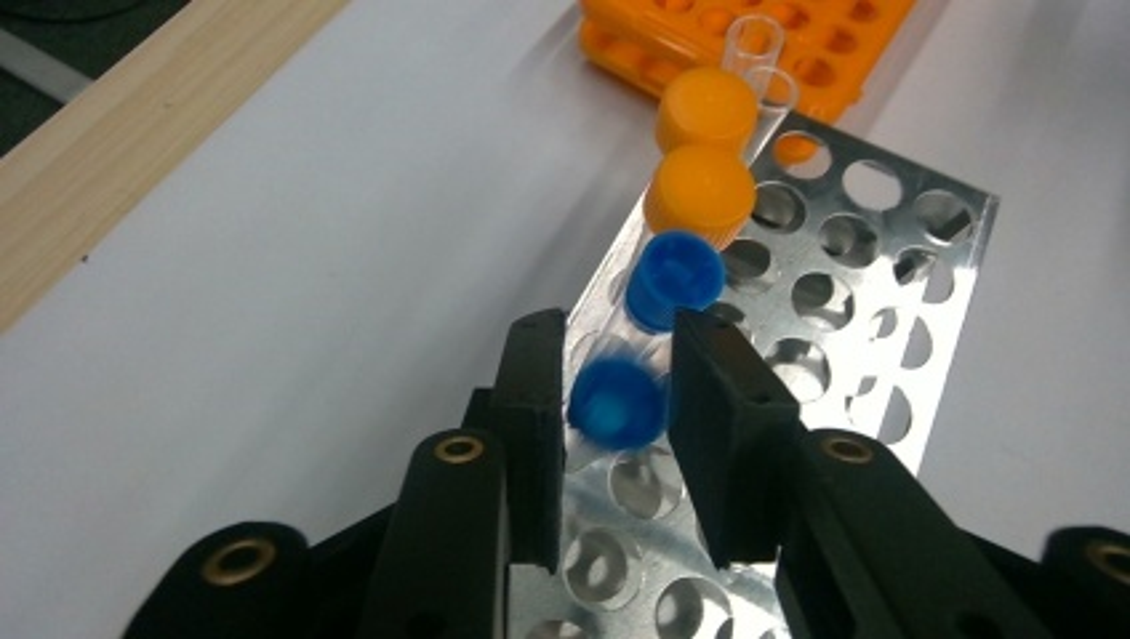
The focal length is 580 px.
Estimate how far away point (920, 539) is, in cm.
5.7
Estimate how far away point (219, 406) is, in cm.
22.3
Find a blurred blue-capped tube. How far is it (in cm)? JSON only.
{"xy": [616, 403], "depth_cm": 9.3}
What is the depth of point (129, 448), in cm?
21.5
